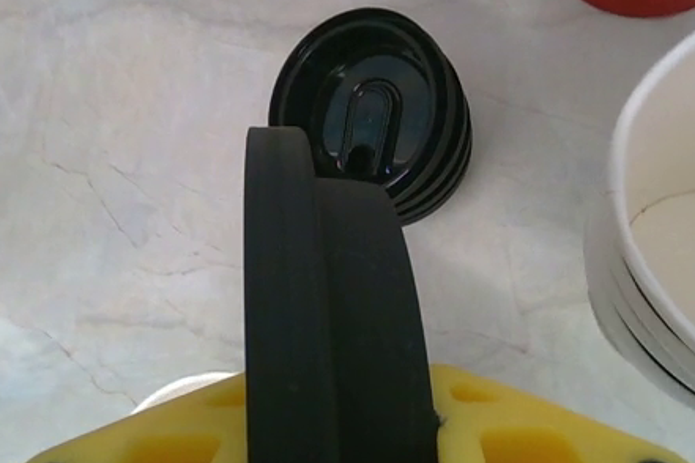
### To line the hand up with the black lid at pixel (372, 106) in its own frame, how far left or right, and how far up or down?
Right 13mm, then down 28mm

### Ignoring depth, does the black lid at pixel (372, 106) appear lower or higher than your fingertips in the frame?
Higher

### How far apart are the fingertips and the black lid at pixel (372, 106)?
Approximately 199mm

